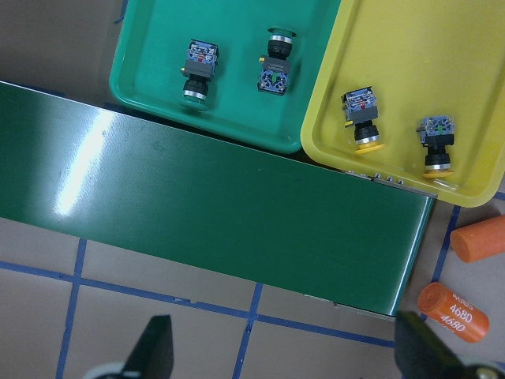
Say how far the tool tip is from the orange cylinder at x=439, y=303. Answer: 40 centimeters
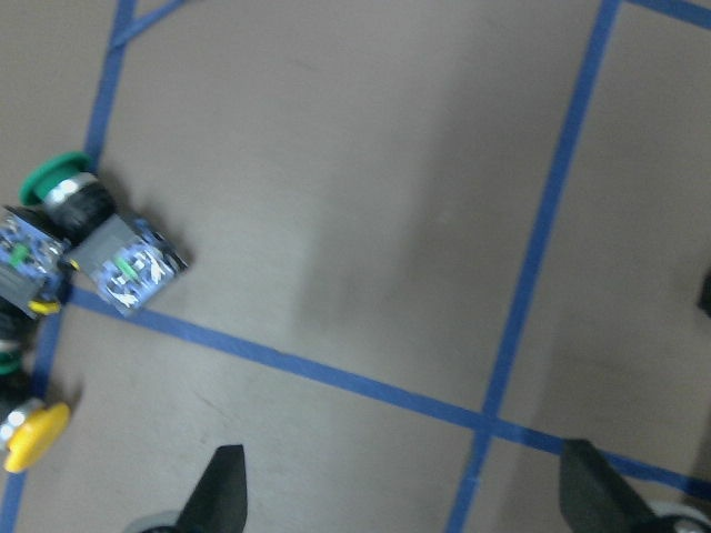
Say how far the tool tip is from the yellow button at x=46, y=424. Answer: 20 centimeters
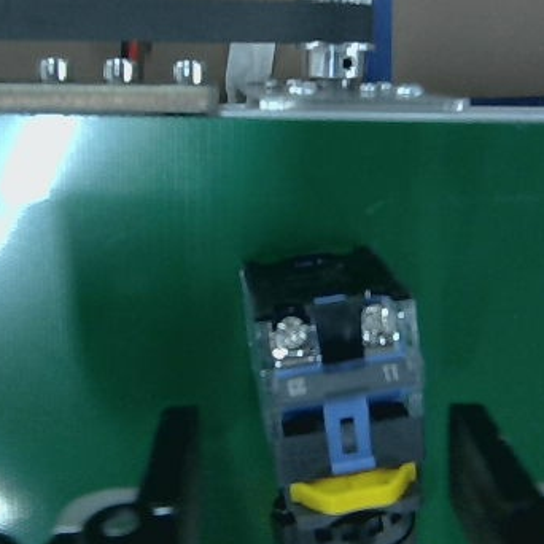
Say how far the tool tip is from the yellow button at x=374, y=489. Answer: 2 centimeters
